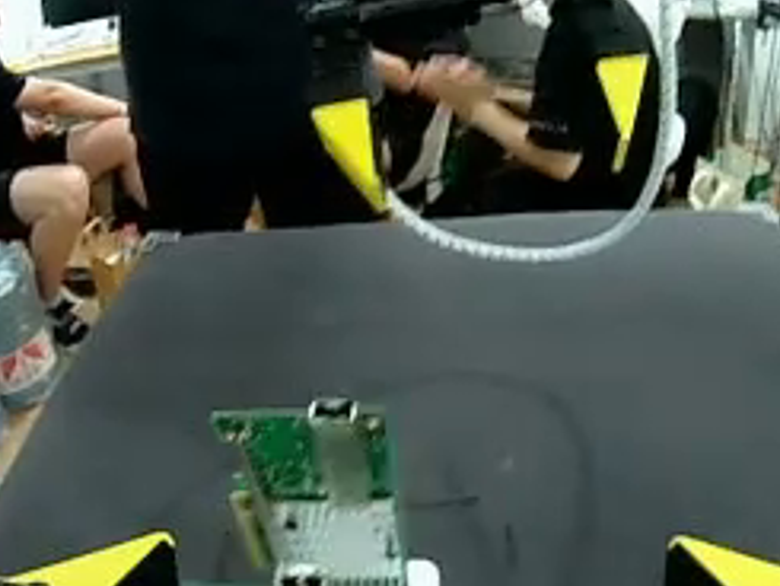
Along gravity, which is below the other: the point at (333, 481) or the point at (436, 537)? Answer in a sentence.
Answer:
The one that's lower is the point at (436, 537).
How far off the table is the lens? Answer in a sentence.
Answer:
The camera is 30.8 cm above the table.
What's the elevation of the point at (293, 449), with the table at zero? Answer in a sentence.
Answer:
Relative to the table, the height of the point at (293, 449) is 13.4 cm.
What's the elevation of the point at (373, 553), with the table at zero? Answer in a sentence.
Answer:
The point at (373, 553) is 7.2 cm above the table.
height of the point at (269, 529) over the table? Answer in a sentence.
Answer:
Measured up from the table, the point at (269, 529) is at 9.0 cm.
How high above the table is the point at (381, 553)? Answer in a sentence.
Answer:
The point at (381, 553) is 7.2 cm above the table.
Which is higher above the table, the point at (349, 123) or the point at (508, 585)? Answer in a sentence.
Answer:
The one that's higher is the point at (349, 123).
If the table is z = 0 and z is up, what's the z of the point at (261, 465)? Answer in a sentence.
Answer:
The point at (261, 465) is 12.6 cm above the table.
